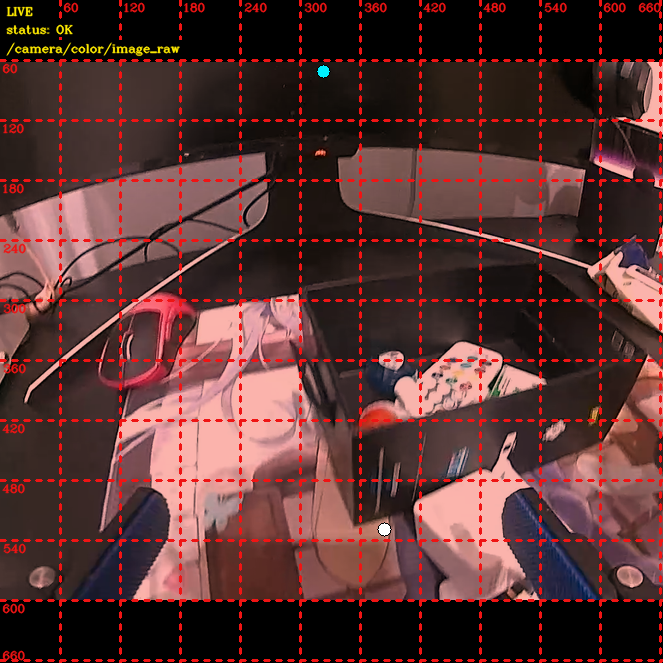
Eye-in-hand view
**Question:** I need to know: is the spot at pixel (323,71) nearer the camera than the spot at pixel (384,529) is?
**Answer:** No

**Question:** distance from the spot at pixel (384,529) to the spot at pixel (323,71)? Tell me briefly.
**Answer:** ~12.6 inches

